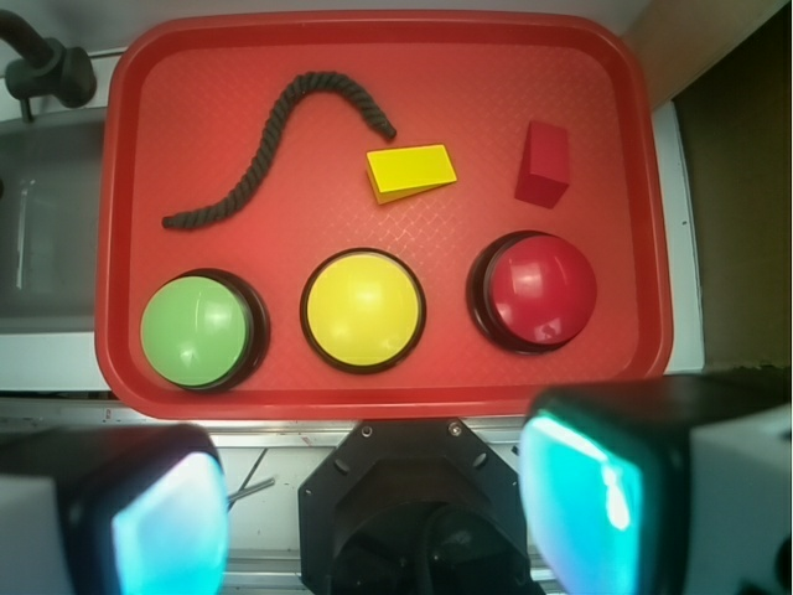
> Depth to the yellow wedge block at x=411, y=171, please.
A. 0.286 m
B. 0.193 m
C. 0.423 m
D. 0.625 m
A. 0.286 m
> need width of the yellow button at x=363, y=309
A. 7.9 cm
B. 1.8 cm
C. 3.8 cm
A. 7.9 cm
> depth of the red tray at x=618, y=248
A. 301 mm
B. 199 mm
A. 301 mm
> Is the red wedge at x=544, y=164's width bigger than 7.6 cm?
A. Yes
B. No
B. No
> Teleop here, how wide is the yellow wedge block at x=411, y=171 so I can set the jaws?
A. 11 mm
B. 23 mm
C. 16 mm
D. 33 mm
D. 33 mm
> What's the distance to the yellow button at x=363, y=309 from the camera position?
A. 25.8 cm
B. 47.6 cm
A. 25.8 cm
